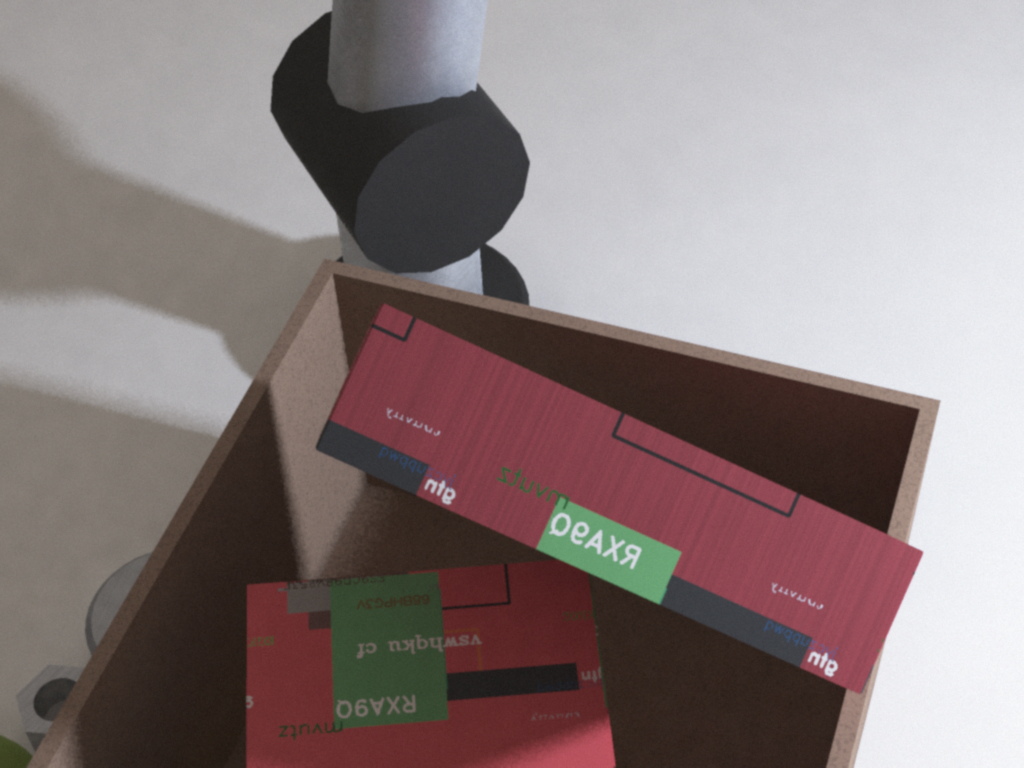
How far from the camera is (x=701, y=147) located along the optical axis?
1150 mm

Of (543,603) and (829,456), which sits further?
(829,456)

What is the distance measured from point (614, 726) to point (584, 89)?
19.35 inches

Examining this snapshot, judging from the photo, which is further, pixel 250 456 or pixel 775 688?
pixel 775 688

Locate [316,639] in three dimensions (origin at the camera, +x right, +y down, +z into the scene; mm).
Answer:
(-80, 105, 719)

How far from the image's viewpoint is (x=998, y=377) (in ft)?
3.317

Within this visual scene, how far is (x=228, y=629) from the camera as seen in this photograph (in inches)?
32.51

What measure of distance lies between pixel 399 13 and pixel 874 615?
0.377 metres

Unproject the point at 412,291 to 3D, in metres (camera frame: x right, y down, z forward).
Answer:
(-0.048, -0.044, 0.838)

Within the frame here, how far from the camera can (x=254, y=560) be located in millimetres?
837

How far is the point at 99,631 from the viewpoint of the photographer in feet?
2.885

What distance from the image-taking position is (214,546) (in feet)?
2.580

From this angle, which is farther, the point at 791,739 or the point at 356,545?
the point at 356,545

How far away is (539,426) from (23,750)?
35.3 centimetres

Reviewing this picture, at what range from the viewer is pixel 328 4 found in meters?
1.265

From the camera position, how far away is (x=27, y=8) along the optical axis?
1.276 meters

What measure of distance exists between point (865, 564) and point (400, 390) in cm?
17.4
